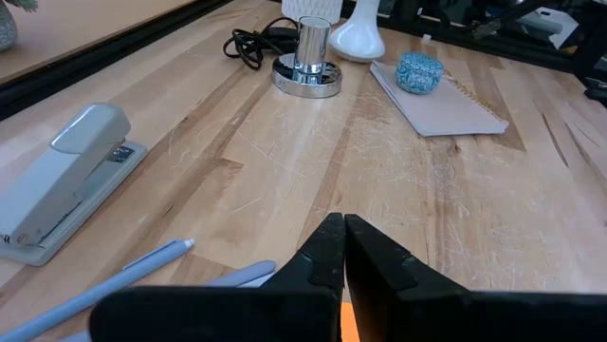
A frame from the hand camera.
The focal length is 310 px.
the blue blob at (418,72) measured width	2.4 inches.
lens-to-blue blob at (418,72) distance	15.9 inches.
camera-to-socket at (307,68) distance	15.8 inches.
